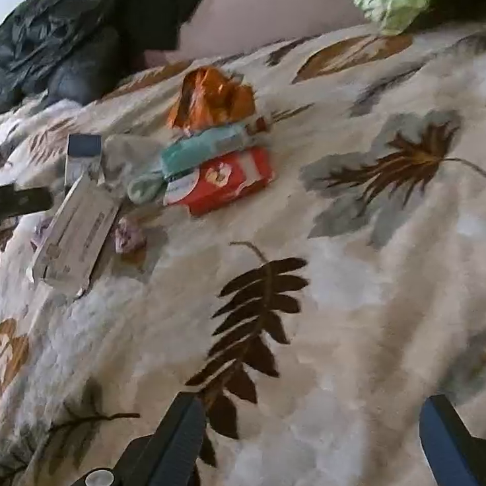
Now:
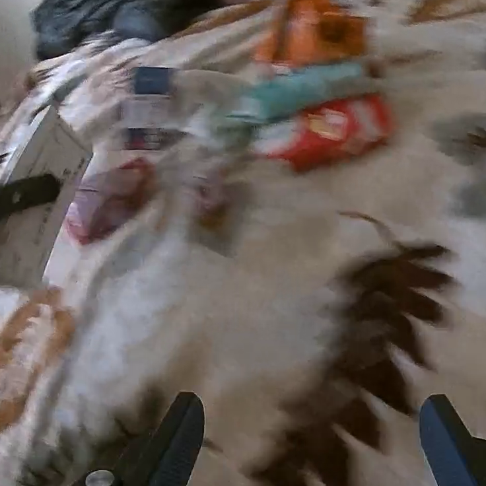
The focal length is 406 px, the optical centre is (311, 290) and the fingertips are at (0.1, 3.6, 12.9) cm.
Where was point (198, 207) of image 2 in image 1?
[122, 247]
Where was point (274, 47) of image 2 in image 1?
[176, 116]
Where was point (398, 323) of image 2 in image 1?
[265, 315]
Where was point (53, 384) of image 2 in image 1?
[14, 394]
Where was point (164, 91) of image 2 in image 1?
[94, 154]
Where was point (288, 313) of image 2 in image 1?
[188, 318]
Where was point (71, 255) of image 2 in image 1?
[22, 293]
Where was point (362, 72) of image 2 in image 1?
[245, 132]
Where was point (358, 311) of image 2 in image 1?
[238, 309]
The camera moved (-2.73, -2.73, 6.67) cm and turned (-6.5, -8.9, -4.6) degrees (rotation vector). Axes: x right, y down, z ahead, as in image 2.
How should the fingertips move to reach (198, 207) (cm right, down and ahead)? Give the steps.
In image 1: (122, 247)
Lens distortion: too large to triangulate
Depth ≈ 26.9 cm
Right of the camera ≈ -7.8 cm
Down from the camera ≈ -5.8 cm
Offset = (right, down, depth) - fingertips = (-7.8, -5.8, 26.9) - (0.1, 3.6, 12.9) = (-7.9, -9.4, 14.0) cm
If I closed now, would that point be between the fingertips? no
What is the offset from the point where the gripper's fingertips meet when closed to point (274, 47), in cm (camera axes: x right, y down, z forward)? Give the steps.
In image 1: (176, 116)
Lens distortion: too large to triangulate
Depth ≈ 24.8 cm
Right of the camera ≈ -2.6 cm
Down from the camera ≈ -17.1 cm
Offset = (right, down, depth) - fingertips = (-2.6, -17.1, 24.8) - (0.1, 3.6, 12.9) = (-2.7, -20.7, 11.9) cm
If I closed now, would that point be between the fingertips? no
